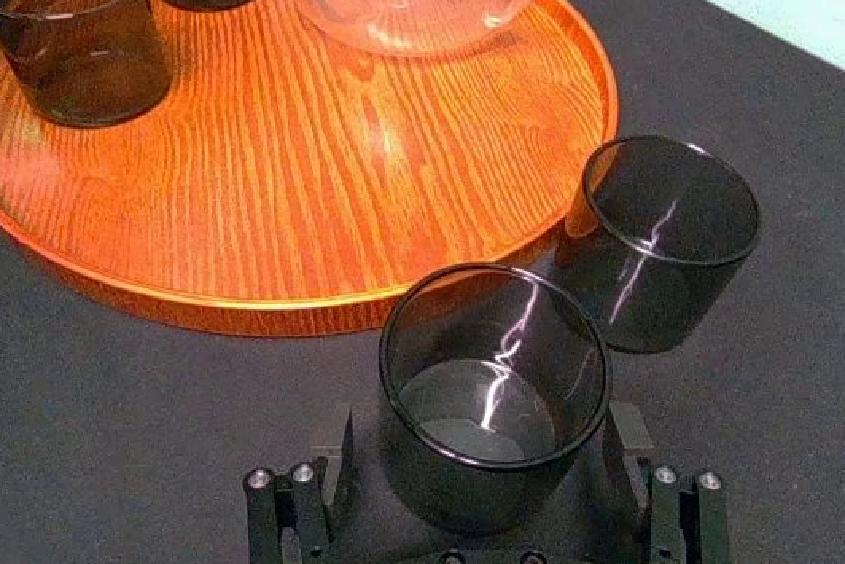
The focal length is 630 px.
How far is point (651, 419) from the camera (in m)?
0.227
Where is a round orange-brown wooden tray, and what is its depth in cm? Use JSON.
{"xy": [306, 172], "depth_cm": 29.2}
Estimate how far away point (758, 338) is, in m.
0.255
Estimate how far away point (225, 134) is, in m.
0.304
